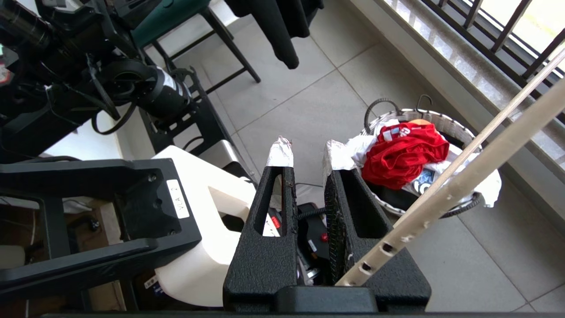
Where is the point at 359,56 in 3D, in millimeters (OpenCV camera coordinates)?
(370, -511, 1431)

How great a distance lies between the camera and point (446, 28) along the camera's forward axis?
1.036 m

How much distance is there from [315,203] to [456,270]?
1.877 feet

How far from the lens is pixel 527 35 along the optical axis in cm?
84.1

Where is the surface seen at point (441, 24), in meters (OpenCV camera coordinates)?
(0.573, -0.494, 1.045)

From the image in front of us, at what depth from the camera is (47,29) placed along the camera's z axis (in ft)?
1.340

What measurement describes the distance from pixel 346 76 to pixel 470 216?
814 mm

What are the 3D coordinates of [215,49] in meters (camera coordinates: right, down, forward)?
(-0.418, -0.667, 1.740)

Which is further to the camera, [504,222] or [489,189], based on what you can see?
[504,222]

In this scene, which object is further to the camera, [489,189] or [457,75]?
[457,75]

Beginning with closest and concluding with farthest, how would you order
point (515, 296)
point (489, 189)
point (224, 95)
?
1. point (489, 189)
2. point (515, 296)
3. point (224, 95)

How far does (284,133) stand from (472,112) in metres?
0.781

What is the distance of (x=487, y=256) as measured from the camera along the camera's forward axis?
1022 mm

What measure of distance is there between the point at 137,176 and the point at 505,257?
3.987 feet

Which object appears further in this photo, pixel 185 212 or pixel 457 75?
pixel 457 75

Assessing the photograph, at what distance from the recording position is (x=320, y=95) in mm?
1431

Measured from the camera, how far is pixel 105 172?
24.9cm

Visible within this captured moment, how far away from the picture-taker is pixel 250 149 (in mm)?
1461

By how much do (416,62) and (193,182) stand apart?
3.871 feet

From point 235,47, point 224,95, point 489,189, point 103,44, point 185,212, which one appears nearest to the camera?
point 185,212

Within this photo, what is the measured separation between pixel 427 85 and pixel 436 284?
0.794 metres

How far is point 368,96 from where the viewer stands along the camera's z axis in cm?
135.4

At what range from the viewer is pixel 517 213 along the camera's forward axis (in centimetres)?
102.9
